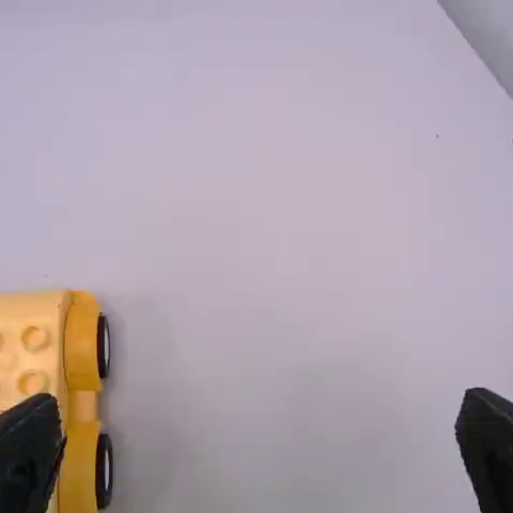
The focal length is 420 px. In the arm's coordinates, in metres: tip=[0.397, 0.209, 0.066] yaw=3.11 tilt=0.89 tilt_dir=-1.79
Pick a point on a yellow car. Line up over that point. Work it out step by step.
Yellow car: pixel (9, 347)
Where the gripper would land: (212, 430)
Offset right in the picture ≈ -0.077 m
Offset up in the picture ≈ 0.026 m
Picture right, in the arm's axes = (cos(yaw), sin(yaw)) = (cos(3.11), sin(3.11)) = (-1.000, 0.032)
Picture up, in the arm's axes = (-sin(yaw), cos(yaw)) = (-0.032, -1.000)
Move = offset right * picture right + offset up * picture up = -0.077 * (-1.000, 0.032) + 0.026 * (-0.032, -1.000) = (0.076, -0.028) m
Goal = tip + move = (0.397, 0.209) + (0.076, -0.028) = (0.473, 0.181) m
Length of the move = sqrt(0.076^2 + (-0.028)^2) = 0.081 m
Lined up already (within 0.02 m)? 0.081 >= 0.02, so no
